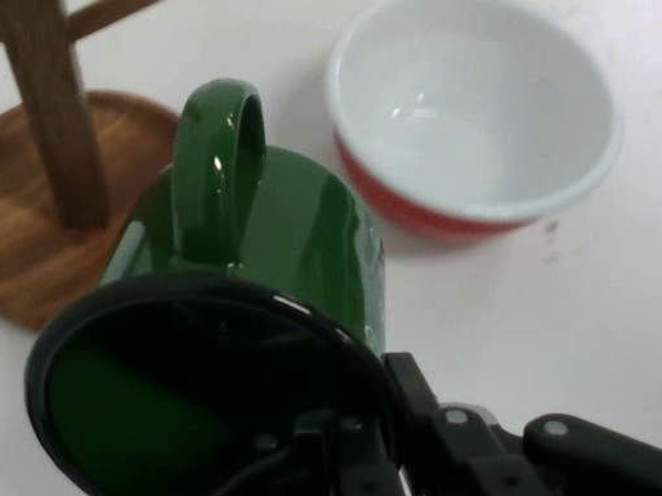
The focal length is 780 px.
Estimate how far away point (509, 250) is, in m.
0.43
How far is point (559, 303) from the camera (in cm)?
41.7
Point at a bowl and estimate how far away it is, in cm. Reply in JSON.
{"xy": [477, 119], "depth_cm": 44.3}
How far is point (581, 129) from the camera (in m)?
0.40
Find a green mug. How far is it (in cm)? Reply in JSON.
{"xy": [247, 273], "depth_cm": 15.7}
